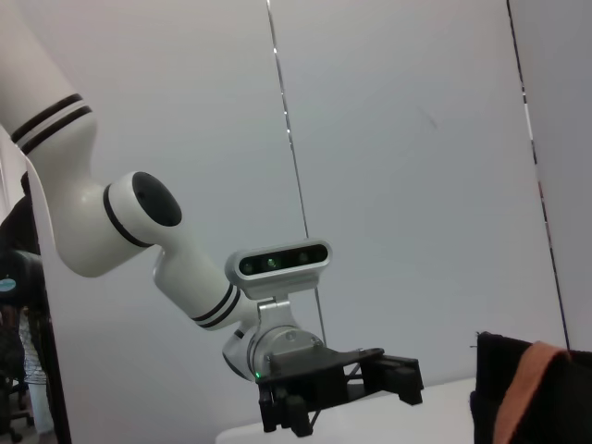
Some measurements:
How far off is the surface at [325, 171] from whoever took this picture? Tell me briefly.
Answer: 85.3cm or so.
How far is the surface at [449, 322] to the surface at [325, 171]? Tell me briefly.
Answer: 30.8cm
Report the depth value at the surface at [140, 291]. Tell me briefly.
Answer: Maybe 82.5cm.
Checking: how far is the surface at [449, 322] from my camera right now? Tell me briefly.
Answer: 88.5cm.
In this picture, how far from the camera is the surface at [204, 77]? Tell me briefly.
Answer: 83.2cm, roughly.
